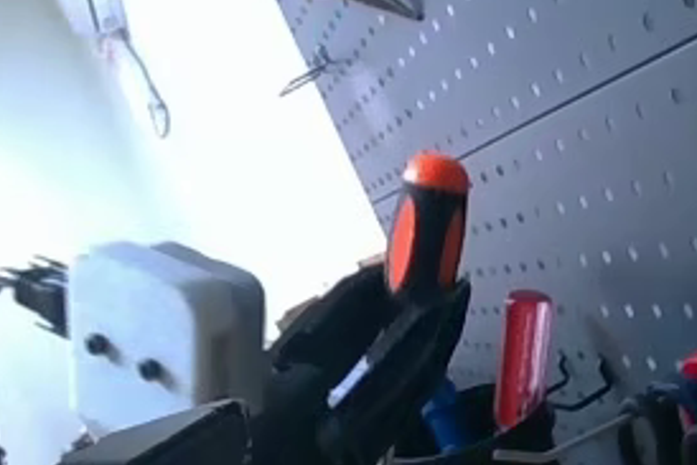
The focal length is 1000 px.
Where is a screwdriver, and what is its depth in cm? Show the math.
Position in the image: (428, 227)
Edges: (415, 304), (440, 156)
Apparent size = √((440 − 415)² + (304 − 156)²) = 150 px
Physical size ≈ 4.9 cm
Distance from the camera = focal length × physical size ÷ apparent size = 1000 × 4.9 ÷ 150 = 32.7 cm
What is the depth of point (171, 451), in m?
0.087
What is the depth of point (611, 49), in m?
0.325
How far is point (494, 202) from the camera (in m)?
0.487
